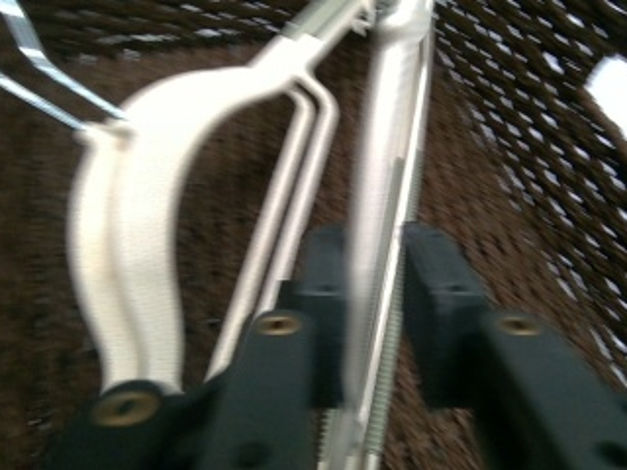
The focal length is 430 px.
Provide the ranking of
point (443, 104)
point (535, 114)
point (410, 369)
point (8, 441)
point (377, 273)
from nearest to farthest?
point (377, 273), point (8, 441), point (410, 369), point (535, 114), point (443, 104)

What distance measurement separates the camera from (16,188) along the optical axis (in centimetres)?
18.8

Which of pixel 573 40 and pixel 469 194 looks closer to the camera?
pixel 573 40

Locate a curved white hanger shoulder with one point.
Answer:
(130, 226)

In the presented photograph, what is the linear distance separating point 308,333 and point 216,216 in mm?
158

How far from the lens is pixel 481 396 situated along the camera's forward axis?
71mm

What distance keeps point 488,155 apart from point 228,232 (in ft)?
0.54

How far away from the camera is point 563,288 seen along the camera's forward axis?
0.726ft

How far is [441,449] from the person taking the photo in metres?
0.18

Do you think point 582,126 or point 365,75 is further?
point 365,75

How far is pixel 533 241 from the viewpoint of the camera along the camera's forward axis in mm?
234

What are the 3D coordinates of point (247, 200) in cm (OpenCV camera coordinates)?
(-3.4, -1.8, 22.4)

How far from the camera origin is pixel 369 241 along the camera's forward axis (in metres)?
0.10

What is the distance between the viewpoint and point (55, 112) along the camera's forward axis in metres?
0.23

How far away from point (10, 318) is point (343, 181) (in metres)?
0.16

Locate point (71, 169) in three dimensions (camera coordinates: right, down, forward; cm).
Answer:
(-12.3, -3.3, 21.9)

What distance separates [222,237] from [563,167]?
0.585ft

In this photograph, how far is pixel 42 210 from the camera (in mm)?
205
